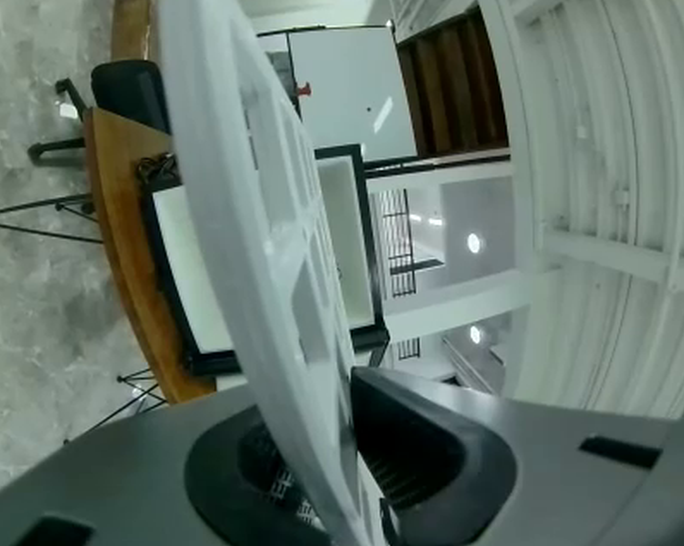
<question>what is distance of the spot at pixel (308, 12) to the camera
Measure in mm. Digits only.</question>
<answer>2352</answer>
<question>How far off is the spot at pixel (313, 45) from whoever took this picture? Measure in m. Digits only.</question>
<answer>1.531</answer>
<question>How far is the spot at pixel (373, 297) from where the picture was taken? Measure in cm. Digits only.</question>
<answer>56.8</answer>
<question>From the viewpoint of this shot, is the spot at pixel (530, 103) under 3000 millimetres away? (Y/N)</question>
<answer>Y</answer>
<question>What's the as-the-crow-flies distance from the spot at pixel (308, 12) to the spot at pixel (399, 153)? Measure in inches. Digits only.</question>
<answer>101.7</answer>
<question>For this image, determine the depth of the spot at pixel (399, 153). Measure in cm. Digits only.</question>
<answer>183.3</answer>
